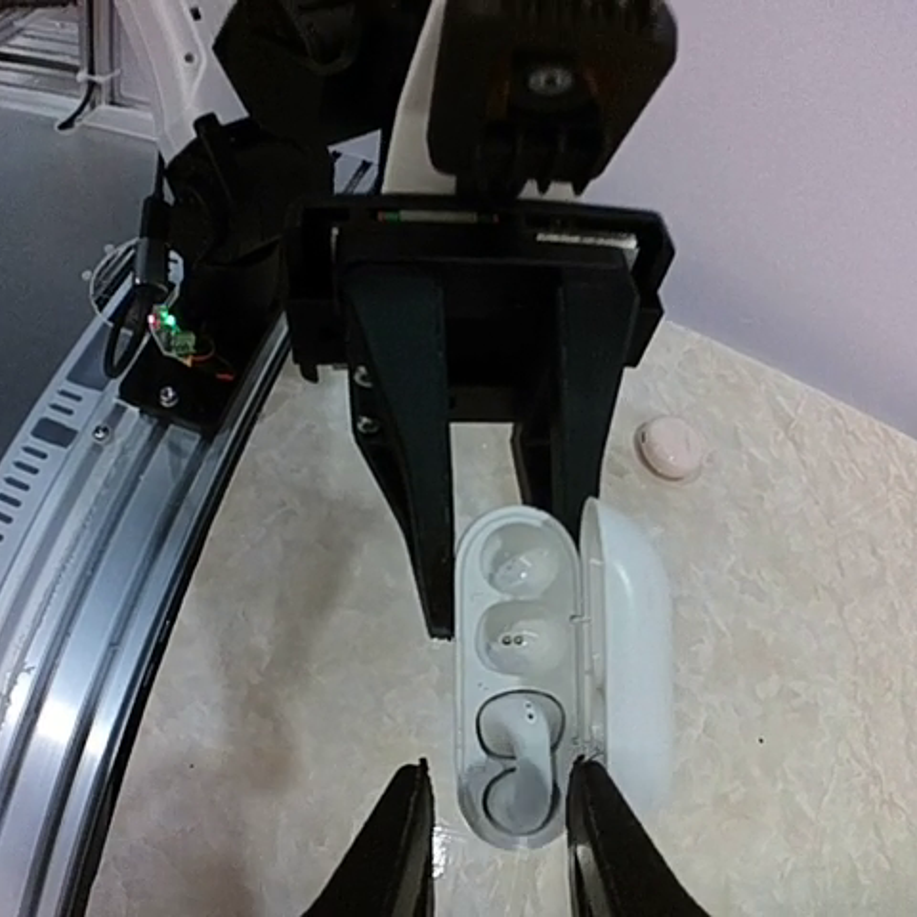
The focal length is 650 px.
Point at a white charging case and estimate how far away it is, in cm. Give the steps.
Pixel: (562, 631)
Edges: (457, 674), (671, 674)
Size in the image = 671 - 457 = 214 px
Actual size ≈ 3.7 cm
Distance = focal length * actual size / size in the image = 650 * 3.7 / 214 = 11.2 cm
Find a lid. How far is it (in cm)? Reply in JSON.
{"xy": [627, 593], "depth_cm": 10.4}
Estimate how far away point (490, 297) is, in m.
0.153
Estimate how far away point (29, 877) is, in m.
0.207
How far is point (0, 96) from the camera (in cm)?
45.2
